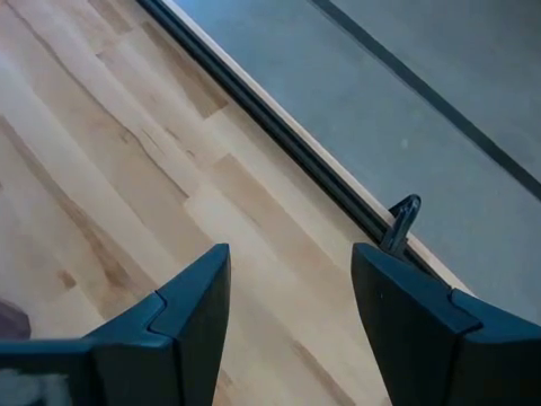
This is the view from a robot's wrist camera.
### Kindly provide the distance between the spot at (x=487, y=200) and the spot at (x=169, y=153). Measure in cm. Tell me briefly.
Going straight from the spot at (x=487, y=200) to the spot at (x=169, y=153) covers 151.6 cm.

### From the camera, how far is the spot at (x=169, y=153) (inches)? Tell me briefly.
The estimated depth of the spot at (x=169, y=153) from the camera is 17.1 in.

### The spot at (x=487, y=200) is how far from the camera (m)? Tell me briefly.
The distance between the lens and the spot at (x=487, y=200) is 1.543 m.

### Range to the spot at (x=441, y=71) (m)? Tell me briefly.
The spot at (x=441, y=71) has a depth from the camera of 1.757 m.

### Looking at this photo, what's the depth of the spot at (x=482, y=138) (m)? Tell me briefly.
The spot at (x=482, y=138) sits 1.660 m from the camera.

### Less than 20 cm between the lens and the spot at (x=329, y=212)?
No.

